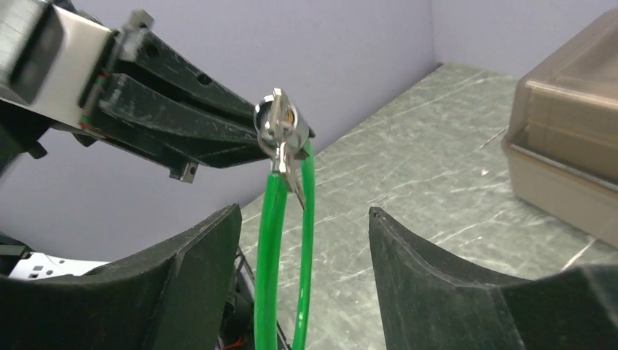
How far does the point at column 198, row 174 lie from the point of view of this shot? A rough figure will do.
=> 0.69 m
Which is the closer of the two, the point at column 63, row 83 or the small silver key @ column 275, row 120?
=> the small silver key @ column 275, row 120
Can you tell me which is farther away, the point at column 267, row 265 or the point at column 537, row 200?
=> the point at column 537, row 200
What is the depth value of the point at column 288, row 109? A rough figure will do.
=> 0.15 m
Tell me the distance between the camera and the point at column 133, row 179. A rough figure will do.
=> 0.62 m
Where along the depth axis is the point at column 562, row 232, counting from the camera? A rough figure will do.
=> 0.44 m
